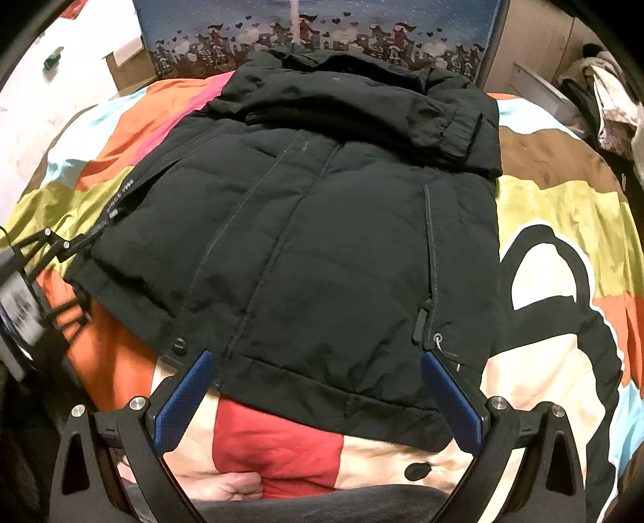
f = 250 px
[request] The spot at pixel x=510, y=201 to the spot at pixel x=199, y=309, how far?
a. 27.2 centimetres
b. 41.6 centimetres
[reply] b
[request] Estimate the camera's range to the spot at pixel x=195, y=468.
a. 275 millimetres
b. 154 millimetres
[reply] b
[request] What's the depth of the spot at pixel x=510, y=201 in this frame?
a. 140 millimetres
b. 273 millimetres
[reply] b
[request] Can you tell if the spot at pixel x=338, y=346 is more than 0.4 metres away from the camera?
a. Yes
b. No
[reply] b
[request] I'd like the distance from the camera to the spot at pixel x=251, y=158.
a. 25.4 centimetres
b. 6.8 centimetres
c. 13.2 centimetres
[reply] a
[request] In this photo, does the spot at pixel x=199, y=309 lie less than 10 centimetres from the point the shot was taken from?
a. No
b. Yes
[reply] a
